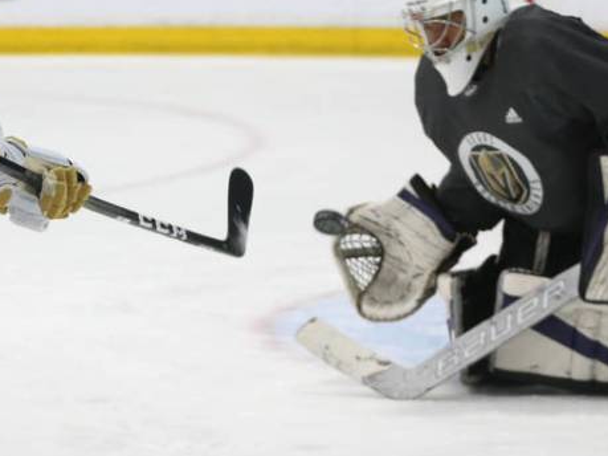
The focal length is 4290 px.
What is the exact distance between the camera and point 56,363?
26.3 ft

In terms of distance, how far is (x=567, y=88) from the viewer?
7110 mm

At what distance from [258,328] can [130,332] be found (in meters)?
0.26

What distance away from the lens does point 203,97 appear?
15232mm

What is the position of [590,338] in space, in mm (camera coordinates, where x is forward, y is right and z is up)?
(7278, 485, -187)

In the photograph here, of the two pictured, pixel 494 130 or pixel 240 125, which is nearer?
pixel 494 130

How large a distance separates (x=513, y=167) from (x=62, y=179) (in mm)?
1424

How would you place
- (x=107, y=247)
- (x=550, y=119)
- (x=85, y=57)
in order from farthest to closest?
(x=85, y=57), (x=107, y=247), (x=550, y=119)

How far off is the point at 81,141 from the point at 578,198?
6.46m

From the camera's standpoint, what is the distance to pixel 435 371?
735 centimetres

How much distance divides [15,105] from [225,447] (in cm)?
817

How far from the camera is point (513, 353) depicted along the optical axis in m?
7.39

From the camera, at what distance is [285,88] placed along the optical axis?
15.6 meters

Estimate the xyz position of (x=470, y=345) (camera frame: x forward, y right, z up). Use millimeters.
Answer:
(7299, 284, -199)

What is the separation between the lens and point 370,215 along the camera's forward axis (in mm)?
7732

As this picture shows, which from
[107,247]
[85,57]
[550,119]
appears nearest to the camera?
[550,119]

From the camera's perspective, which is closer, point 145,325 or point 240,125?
point 145,325

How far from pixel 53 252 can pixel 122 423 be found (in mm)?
3168

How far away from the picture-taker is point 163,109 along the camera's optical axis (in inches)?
582

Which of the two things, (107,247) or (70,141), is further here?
(70,141)

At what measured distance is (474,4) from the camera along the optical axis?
280 inches

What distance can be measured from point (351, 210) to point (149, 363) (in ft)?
1.63

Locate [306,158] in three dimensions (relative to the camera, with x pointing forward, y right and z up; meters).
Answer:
(12.95, 0.01, 0.21)
